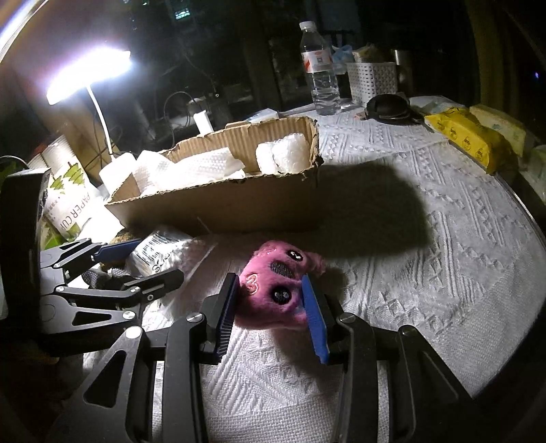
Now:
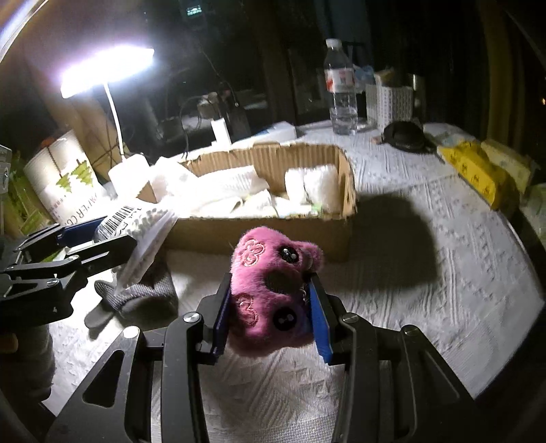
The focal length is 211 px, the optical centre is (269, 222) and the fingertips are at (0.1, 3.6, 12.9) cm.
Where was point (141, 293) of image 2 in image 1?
[121, 276]
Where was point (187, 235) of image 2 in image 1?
[159, 215]
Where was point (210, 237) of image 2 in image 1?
[180, 212]
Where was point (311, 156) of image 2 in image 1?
[283, 130]
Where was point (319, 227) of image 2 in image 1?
[277, 185]
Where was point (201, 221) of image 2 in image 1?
[167, 194]
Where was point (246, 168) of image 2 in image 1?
[221, 150]
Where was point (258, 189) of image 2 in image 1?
[233, 170]
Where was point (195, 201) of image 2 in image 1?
[172, 186]
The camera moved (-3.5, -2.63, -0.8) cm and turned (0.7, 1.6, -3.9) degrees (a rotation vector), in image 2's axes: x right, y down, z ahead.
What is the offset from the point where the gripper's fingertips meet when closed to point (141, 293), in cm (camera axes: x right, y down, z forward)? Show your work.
In image 1: (121, 276)
Lens distortion: too large to triangulate
Estimated depth ≈ 18.0 cm
Right of the camera ≈ -13.3 cm
Down from the camera ≈ 7.3 cm
From the fingertips = (right, down, depth) - fingertips = (-13.3, 7.3, 18.0) - (0.1, 3.6, 12.9) = (-13.4, 3.7, 5.1) cm
Between the fingers? no
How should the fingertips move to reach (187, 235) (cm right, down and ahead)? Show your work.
In image 1: (159, 215)
Lens distortion: too large to triangulate
Estimated depth ≈ 20.8 cm
Right of the camera ≈ -8.6 cm
Down from the camera ≈ 1.4 cm
From the fingertips = (right, down, depth) - fingertips = (-8.6, 1.4, 20.8) - (0.1, 3.6, 12.9) = (-8.7, -2.2, 7.9) cm
Between the fingers? no
